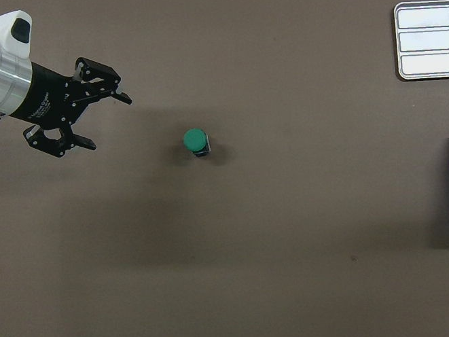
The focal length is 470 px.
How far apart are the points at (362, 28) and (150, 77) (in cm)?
40.7
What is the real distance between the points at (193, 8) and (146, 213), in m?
0.393
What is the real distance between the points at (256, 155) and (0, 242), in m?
0.486
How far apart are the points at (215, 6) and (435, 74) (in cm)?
43.0
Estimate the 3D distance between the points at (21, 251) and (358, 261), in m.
0.603
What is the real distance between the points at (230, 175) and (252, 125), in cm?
10.0
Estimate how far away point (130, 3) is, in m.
0.879
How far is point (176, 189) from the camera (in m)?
0.847
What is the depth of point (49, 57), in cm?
86.4
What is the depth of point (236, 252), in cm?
84.1
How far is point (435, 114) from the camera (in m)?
0.858
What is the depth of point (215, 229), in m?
0.841
